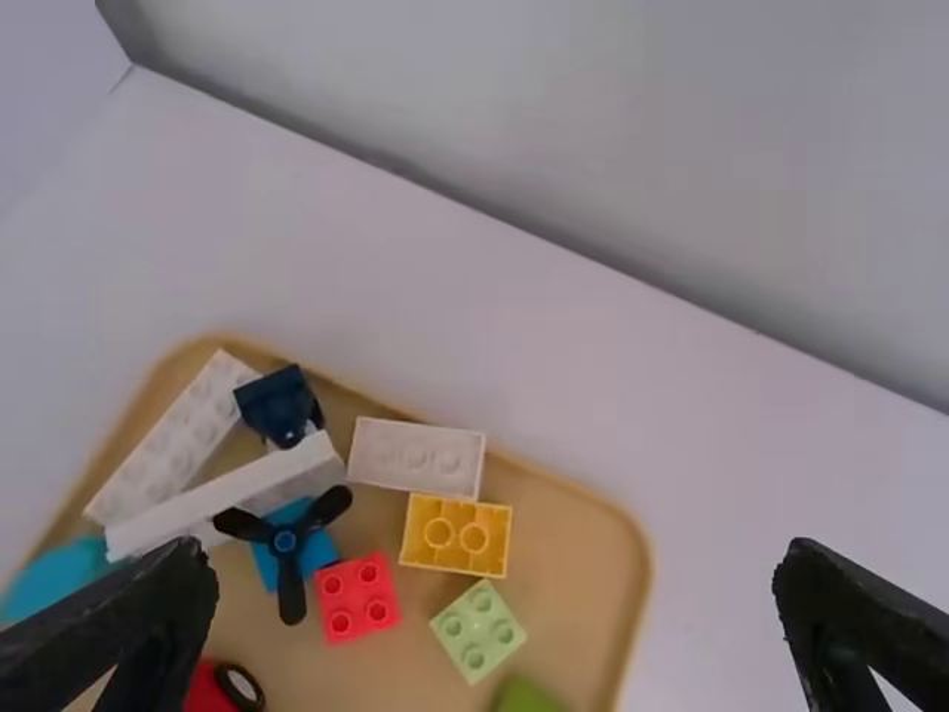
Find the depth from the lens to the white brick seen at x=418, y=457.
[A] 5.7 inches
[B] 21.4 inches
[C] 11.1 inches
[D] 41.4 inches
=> C
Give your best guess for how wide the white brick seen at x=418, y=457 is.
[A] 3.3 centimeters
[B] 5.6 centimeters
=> A
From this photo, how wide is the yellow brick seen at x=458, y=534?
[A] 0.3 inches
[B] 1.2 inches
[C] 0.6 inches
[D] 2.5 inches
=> B
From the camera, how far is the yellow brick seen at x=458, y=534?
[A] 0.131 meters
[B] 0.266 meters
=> B
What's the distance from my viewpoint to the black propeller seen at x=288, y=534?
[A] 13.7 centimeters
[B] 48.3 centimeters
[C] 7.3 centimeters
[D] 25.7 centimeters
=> D
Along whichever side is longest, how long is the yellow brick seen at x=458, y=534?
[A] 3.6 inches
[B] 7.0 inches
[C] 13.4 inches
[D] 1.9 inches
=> D
